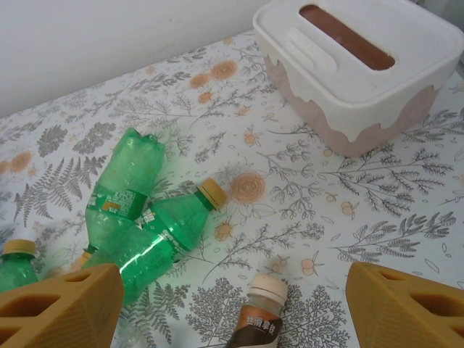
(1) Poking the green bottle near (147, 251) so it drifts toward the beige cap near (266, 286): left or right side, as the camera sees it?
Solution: left
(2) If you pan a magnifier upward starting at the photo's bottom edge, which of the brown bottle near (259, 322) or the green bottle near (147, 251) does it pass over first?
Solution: the brown bottle
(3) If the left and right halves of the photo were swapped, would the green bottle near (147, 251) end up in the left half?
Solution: no
